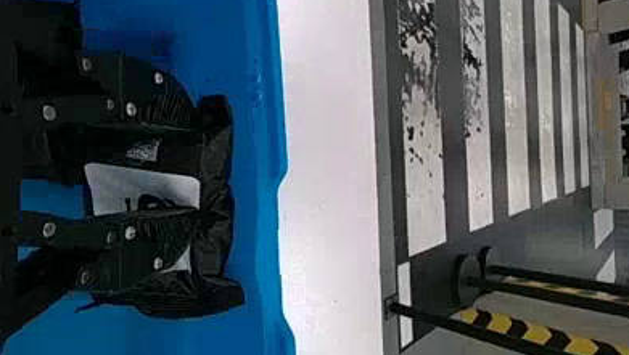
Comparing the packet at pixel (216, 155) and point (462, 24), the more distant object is point (462, 24).
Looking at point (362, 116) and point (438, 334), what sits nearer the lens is point (362, 116).
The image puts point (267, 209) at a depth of 18.7 cm.
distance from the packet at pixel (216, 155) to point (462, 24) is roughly 249.7 cm
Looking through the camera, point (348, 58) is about 33.5 cm away.
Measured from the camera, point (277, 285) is 19.0 cm away.
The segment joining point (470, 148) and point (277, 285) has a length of 237.5 cm.
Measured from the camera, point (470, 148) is 230.4 cm away.
